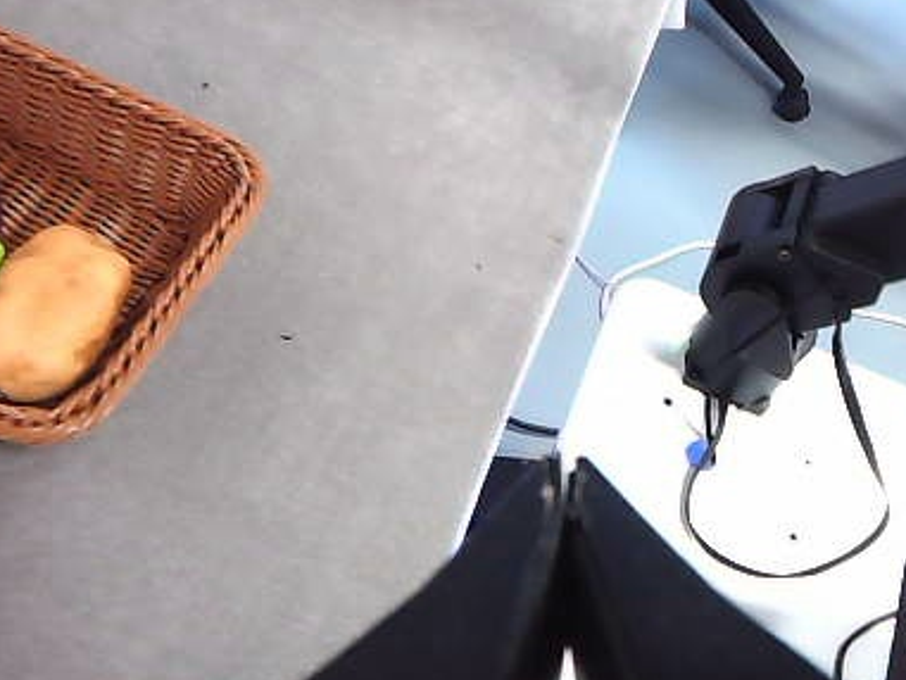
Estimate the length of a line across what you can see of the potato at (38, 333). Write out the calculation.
Actual size ≈ 8.9 cm
Edge pixels: (4, 396), (92, 233)
Apparent size = sqrt((92 - 4)^2 + (396 - 233)^2) = 185 px
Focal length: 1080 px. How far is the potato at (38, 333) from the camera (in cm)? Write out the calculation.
Distance = focal length * actual size / apparent size = 1080 * 8.9 / 185 = 52.0 cm
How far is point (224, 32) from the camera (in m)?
0.69
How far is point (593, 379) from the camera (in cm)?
63.2
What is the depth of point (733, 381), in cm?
61.8
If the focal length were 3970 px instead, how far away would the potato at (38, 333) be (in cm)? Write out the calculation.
Distance = focal length * actual size / apparent size = 3970 * 8.9 / 185 = 191.0 cm
